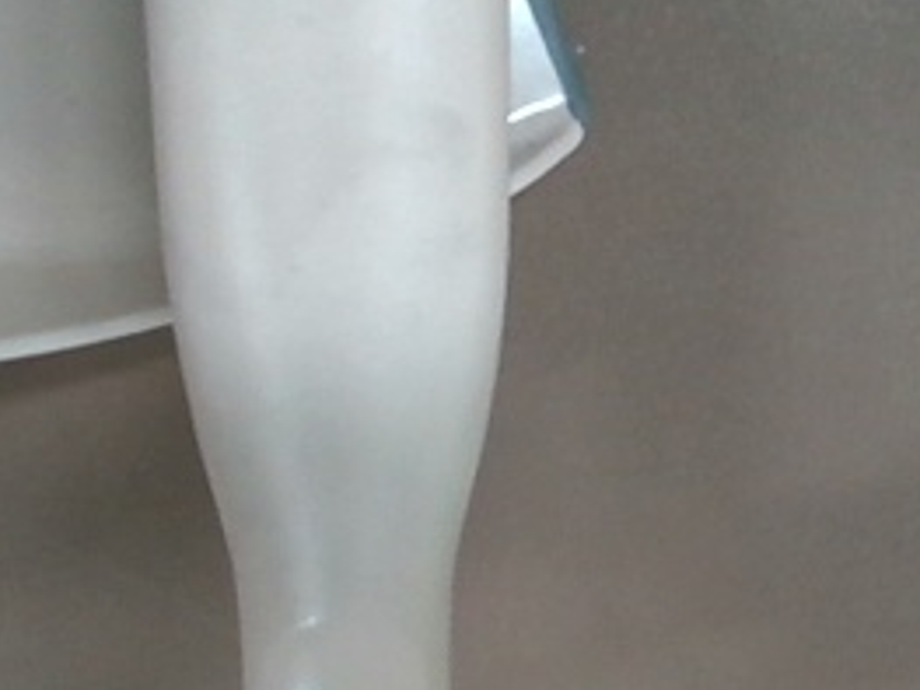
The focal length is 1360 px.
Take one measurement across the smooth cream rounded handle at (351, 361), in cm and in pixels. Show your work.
Real size: about 3.4 cm
Opposite edges: (186, 365), (494, 358)
Apparent size = sqrt((494 - 186)^2 + (365 - 358)^2) = 308 px
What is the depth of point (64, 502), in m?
0.237
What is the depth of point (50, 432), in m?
0.235
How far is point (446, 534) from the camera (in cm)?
15.1
